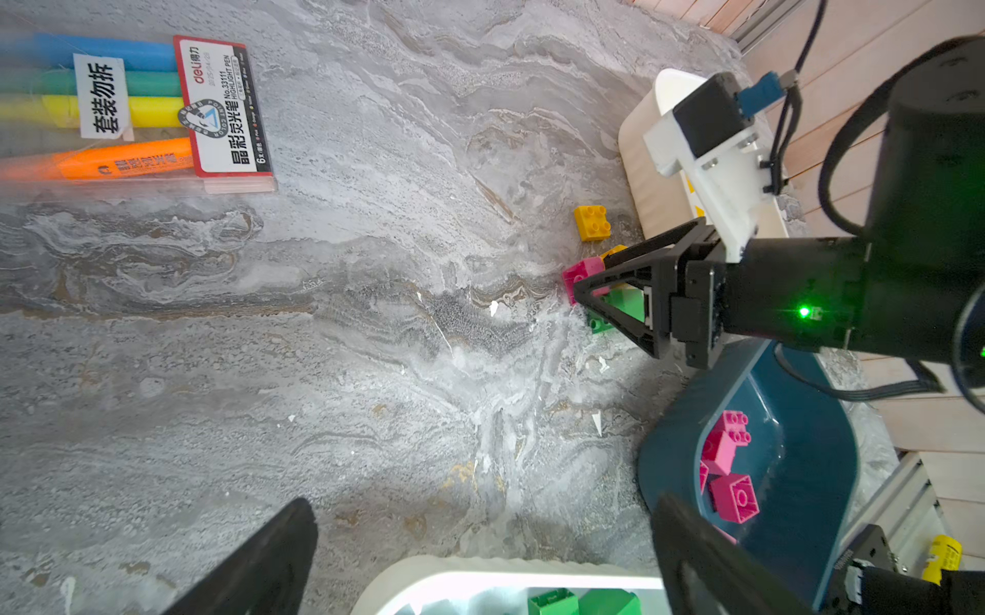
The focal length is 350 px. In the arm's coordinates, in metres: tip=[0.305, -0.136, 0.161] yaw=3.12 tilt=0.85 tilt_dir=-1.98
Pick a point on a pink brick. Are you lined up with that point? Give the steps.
Pink brick: pixel (733, 496)
Spot straight below the gripper: (387, 470)
Offset right in the image: about 0.315 m
Offset up in the image: about -0.034 m
Image right, in the arm's axes = (cos(yaw), sin(yaw)) = (cos(3.12), sin(3.12)) = (-1.000, 0.022)
Image up, in the arm's axes = (-sin(yaw), cos(yaw)) = (-0.022, -1.000)
Move = offset right * image right + offset up * image up = 0.315 * (-1.000, 0.022) + (-0.034) * (-0.022, -1.000) = (-0.314, 0.041) m
New position = tip + move = (0.305, -0.136) + (-0.314, 0.041) = (-0.009, -0.095) m
Length of the move = sqrt((-0.314)^2 + 0.041^2) = 0.317 m
Lined up (within 0.02 m)? 0.317 >= 0.02, so no
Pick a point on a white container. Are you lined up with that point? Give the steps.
White container: pixel (511, 583)
Spot straight below the gripper: (387, 470)
Offset right in the image: about 0.054 m
Offset up in the image: about -0.048 m
Image right, in the arm's axes = (cos(yaw), sin(yaw)) = (cos(3.12), sin(3.12)) = (-1.000, 0.022)
Image up, in the arm's axes = (-sin(yaw), cos(yaw)) = (-0.022, -1.000)
Move = offset right * image right + offset up * image up = 0.054 * (-1.000, 0.022) + (-0.048) * (-0.022, -1.000) = (-0.053, 0.049) m
New position = tip + move = (0.305, -0.136) + (-0.053, 0.049) = (0.252, -0.087) m
Length of the move = sqrt((-0.053)^2 + 0.049^2) = 0.072 m
Lined up (within 0.02 m)? 0.072 >= 0.02, so no
